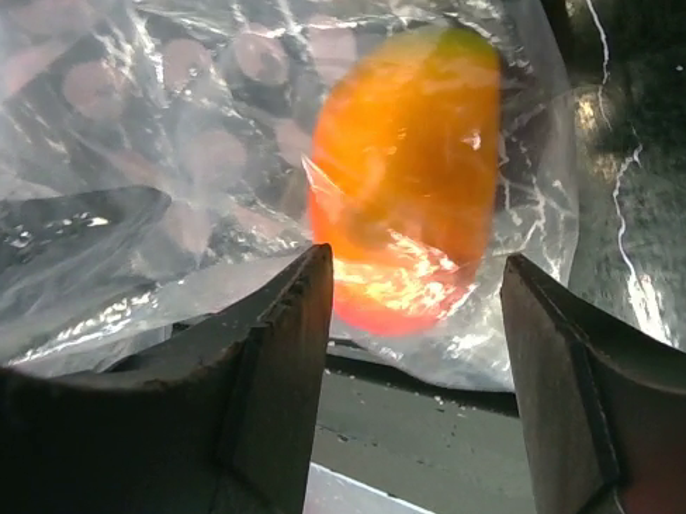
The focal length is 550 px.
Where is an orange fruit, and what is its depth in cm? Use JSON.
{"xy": [402, 167], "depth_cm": 15.2}
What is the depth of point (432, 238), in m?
0.16
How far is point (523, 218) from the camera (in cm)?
18.4
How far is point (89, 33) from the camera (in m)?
0.25
